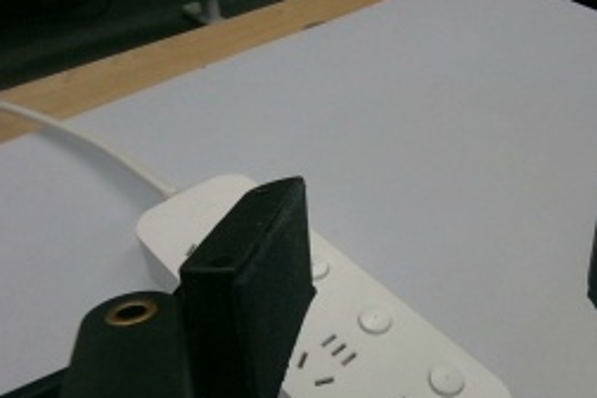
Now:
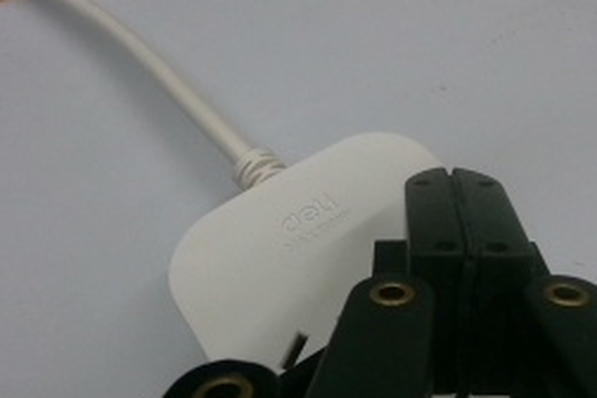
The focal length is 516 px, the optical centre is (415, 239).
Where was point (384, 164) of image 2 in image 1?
[232, 187]
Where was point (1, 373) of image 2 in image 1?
[44, 297]
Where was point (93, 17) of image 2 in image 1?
[79, 139]
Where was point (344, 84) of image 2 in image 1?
[221, 164]
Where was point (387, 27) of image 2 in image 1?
[246, 135]
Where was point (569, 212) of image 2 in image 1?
[335, 212]
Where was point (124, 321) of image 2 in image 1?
[106, 272]
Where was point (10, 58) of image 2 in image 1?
[30, 162]
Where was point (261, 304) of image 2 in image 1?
[175, 238]
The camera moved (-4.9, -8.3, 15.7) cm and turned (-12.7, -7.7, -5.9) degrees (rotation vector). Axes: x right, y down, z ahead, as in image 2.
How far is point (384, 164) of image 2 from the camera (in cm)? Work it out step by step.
In image 1: (232, 187)
Lens distortion: small
Corrected for the turn = (232, 187) rotated by (12.7, 7.7, 5.9) degrees = (312, 55)
Shift in y = 55 - 164 = -109 px
Pixels from centre = 55 - 239 = -184 px
Depth = (focal length * move down - pixels from centre * move ahead) / shift = (516 * (-8.3) - (-184) * 15.7) / (-109) = (-4282.8 - (-2888.8)) / (-109) = -1394 / (-109) = 12.8 cm
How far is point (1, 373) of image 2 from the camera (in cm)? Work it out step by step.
In image 1: (44, 297)
Lens distortion: small
Corrected for the turn = (44, 297) rotated by (12.7, 7.7, 5.9) degrees = (140, 150)
Shift in y = 150 - 373 = -223 px
Pixels from centre = 150 - 239 = -89 px
Depth = (focal length * move down - pixels from centre * move ahead) / shift = (516 * (-8.3) - (-89) * 15.7) / (-223) = (-4282.8 - (-1397.3)) / (-223) = -2885.5 / (-223) = 12.9 cm
